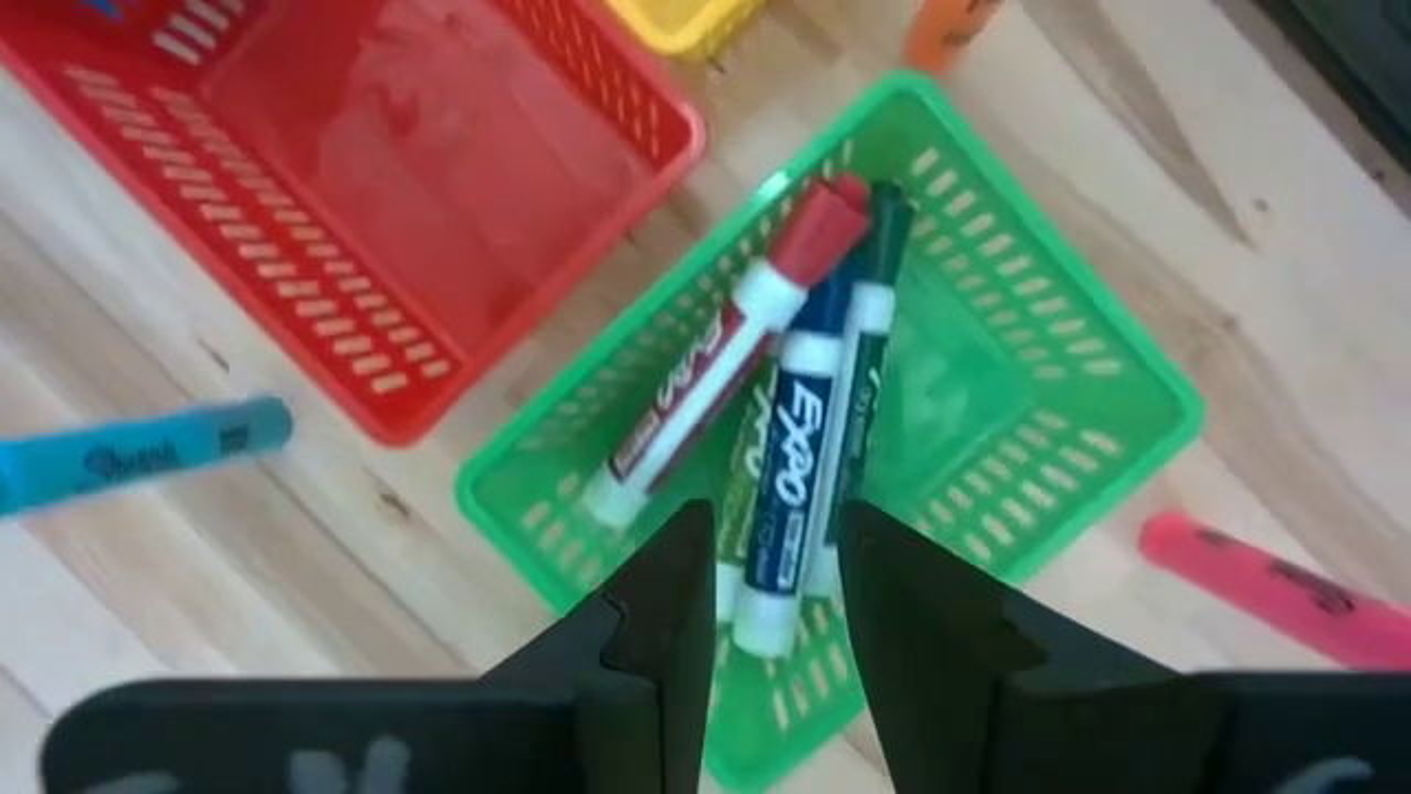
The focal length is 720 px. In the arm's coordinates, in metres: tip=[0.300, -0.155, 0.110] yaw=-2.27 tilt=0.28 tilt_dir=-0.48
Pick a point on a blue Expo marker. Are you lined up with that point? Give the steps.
Blue Expo marker: pixel (792, 473)
Spot straight below the gripper: (766, 438)
Error right in the picture ≈ 0.007 m
Error up in the picture ≈ -0.010 m
Picture right, in the arm's axes = (cos(yaw), sin(yaw)) = (cos(-2.27), sin(-2.27)) = (-0.644, -0.765)
Picture up, in the arm's axes = (-sin(yaw), cos(yaw)) = (0.765, -0.644)
Move = error right * picture right + error up * picture up = 0.007 * (-0.644, -0.765) + (-0.010) * (0.765, -0.644) = (-0.012, 0.001) m
Target = tip + move = (0.300, -0.155) + (-0.012, 0.001) = (0.288, -0.154) m
Length of the move = sqrt((-0.012)^2 + 0.001^2) = 0.012 m
Lined up (within 0.02 m)? 0.012 < 0.02, so yes
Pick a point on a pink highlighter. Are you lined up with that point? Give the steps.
Pink highlighter: pixel (1255, 578)
Spot straight below the gripper: (766, 438)
Error right in the picture ≈ 0.125 m
Error up in the picture ≈ -0.034 m
Picture right, in the arm's axes = (cos(yaw), sin(yaw)) = (cos(-2.27), sin(-2.27)) = (-0.644, -0.765)
Picture up, in the arm's axes = (-sin(yaw), cos(yaw)) = (0.765, -0.644)
Move = error right * picture right + error up * picture up = 0.125 * (-0.644, -0.765) + (-0.034) * (0.765, -0.644) = (-0.107, -0.074) m
Target = tip + move = (0.300, -0.155) + (-0.107, -0.074) = (0.193, -0.229) m
Length of the move = sqrt((-0.107)^2 + (-0.074)^2) = 0.130 m
Lined up (within 0.02 m)? 0.130 >= 0.02, so no
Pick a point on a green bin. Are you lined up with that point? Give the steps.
Green bin: pixel (1037, 420)
Spot straight below the gripper: (766, 438)
Error right in the picture ≈ 0.081 m
Error up in the picture ≈ 0.003 m
Picture right, in the arm's axes = (cos(yaw), sin(yaw)) = (cos(-2.27), sin(-2.27)) = (-0.644, -0.765)
Picture up, in the arm's axes = (-sin(yaw), cos(yaw)) = (0.765, -0.644)
Move = error right * picture right + error up * picture up = 0.081 * (-0.644, -0.765) + 0.003 * (0.765, -0.644) = (-0.050, -0.064) m
Target = tip + move = (0.300, -0.155) + (-0.050, -0.064) = (0.250, -0.219) m
Length of the move = sqrt((-0.050)^2 + (-0.064)^2) = 0.081 m
Lined up (within 0.02 m)? 0.081 >= 0.02, so no
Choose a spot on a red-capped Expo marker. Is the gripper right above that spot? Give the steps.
Red-capped Expo marker: pixel (717, 365)
Spot straight below the gripper: (766, 438)
Error right in the picture ≈ -0.013 m
Error up in the picture ≈ 0.020 m
Picture right, in the arm's axes = (cos(yaw), sin(yaw)) = (cos(-2.27), sin(-2.27)) = (-0.644, -0.765)
Picture up, in the arm's axes = (-sin(yaw), cos(yaw)) = (0.765, -0.644)
Move = error right * picture right + error up * picture up = -0.013 * (-0.644, -0.765) + 0.020 * (0.765, -0.644) = (0.024, -0.003) m
Target = tip + move = (0.300, -0.155) + (0.024, -0.003) = (0.324, -0.158) m
Length of the move = sqrt(0.024^2 + (-0.003)^2) = 0.024 m
Lined up (within 0.02 m)? 0.024 >= 0.02, so no
